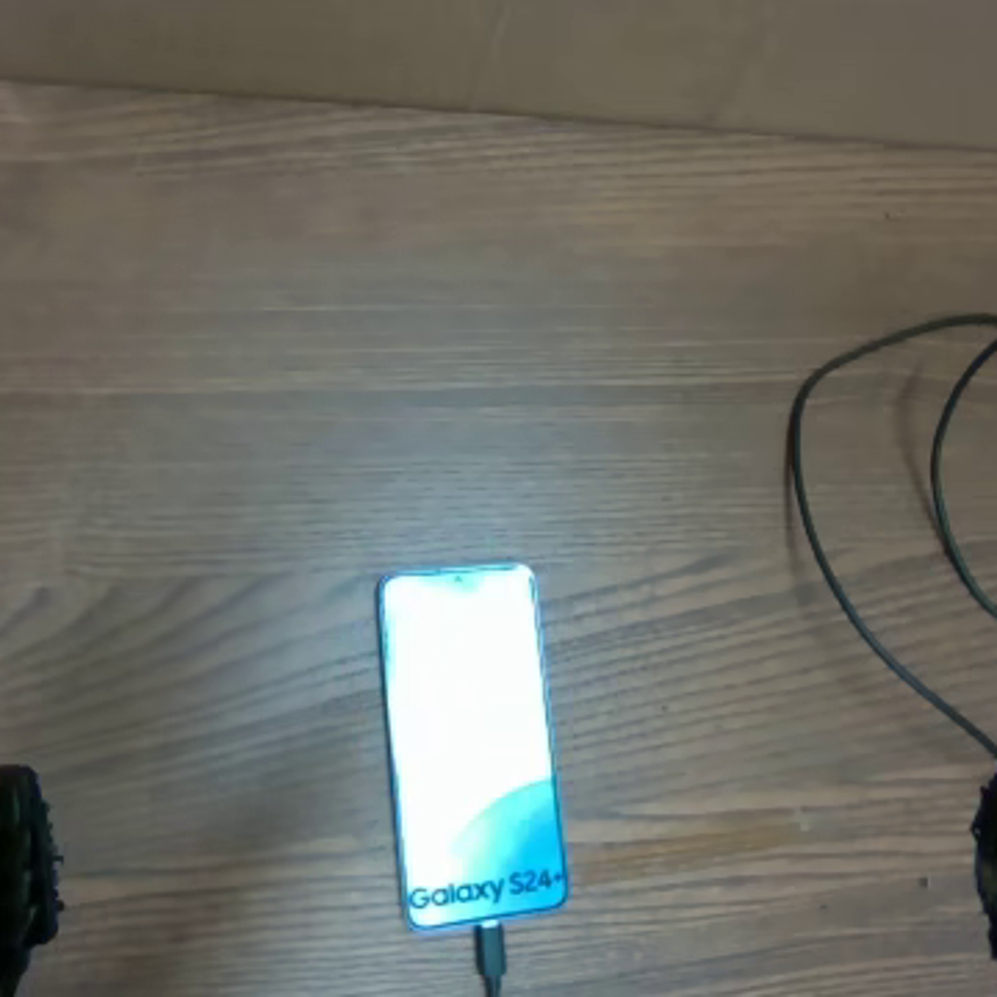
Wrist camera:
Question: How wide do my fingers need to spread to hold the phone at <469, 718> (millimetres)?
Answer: about 76 millimetres

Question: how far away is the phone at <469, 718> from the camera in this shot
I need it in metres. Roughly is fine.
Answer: about 0.42 metres

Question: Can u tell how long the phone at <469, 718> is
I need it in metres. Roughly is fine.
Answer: about 0.16 metres

